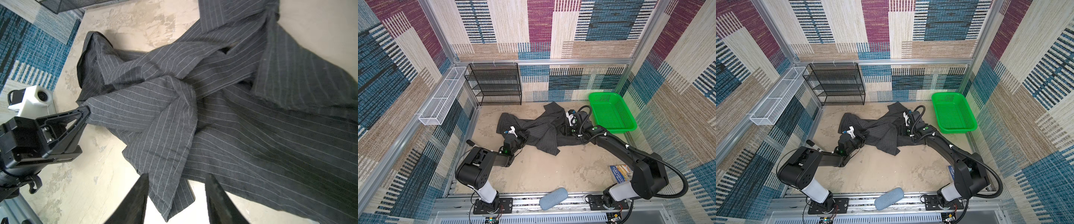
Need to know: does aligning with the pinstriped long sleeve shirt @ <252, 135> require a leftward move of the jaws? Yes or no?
no
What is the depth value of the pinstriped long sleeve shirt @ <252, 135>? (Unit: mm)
191 millimetres
